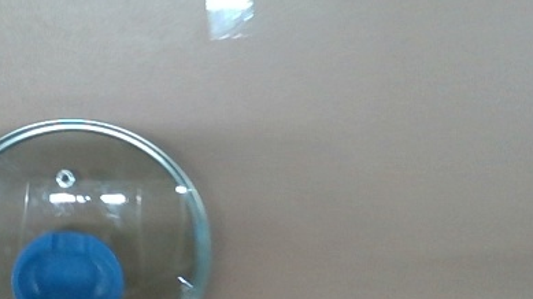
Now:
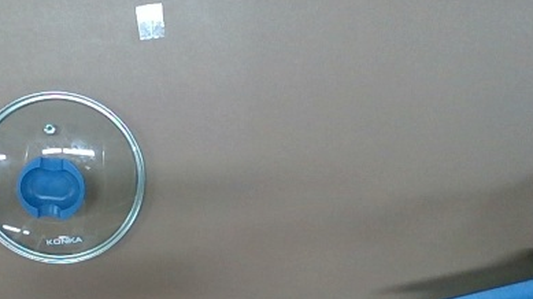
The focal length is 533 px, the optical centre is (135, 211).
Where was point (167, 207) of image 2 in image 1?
[238, 293]
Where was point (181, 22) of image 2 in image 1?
[278, 13]
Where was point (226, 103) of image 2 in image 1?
[338, 141]
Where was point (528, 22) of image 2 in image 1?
out of view
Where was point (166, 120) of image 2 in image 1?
[245, 164]
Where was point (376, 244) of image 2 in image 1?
out of view
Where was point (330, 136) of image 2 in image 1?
[489, 192]
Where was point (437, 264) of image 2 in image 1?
out of view
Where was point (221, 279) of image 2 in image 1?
out of view
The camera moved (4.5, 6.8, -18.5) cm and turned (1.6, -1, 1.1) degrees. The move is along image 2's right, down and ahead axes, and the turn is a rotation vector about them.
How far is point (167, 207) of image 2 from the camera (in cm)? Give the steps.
Same point in image 1: (238, 293)
Lens distortion: small
Without the rotation = (238, 293) rotated by (-1.6, 1, -1.1) degrees = (250, 307)
Disparity in y = 307 - 207 = 100 px
Pixels from centre = 307 - 211 = 96 px
Depth = (focal length × move down - pixels from centre × move ahead) / disparity = (533 × 6.8 - 96 × (-18.5)) / 100 = (3624.4 - (-1776)) / 100 = 5400.4 / 100 = 54.0 cm
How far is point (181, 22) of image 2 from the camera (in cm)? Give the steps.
Same point in image 1: (278, 13)
Lens distortion: small
Without the rotation = (278, 13) rotated by (-1.6, 1, -1.1) degrees = (283, 26)
Disparity in x = 283 - 181 = 102 px
Pixels from centre = 283 - 135 = 148 px
Depth = (focal length × move right - pixels from centre × move ahead) / disparity = (533 × 4.5 - 148 × (-18.5)) / 102 = (2398.5 - (-2738)) / 102 = 5136.5 / 102 = 50.4 cm
